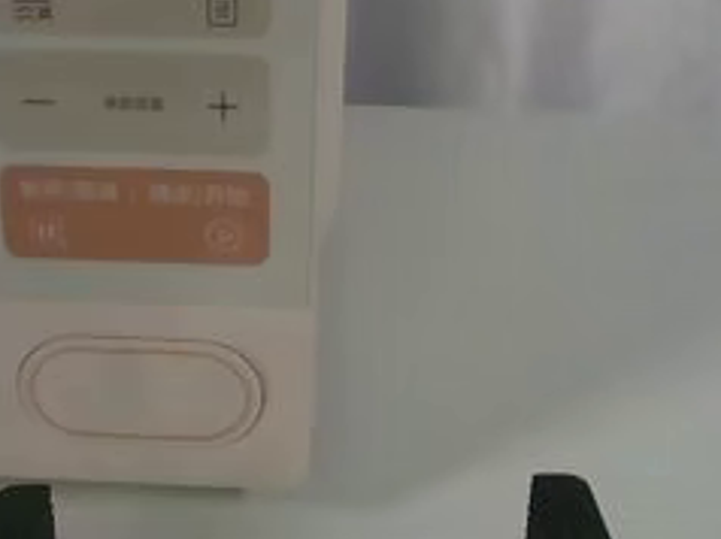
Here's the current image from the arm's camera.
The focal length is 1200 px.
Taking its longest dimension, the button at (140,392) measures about 57 millimeters.
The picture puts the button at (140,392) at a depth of 278 millimeters.
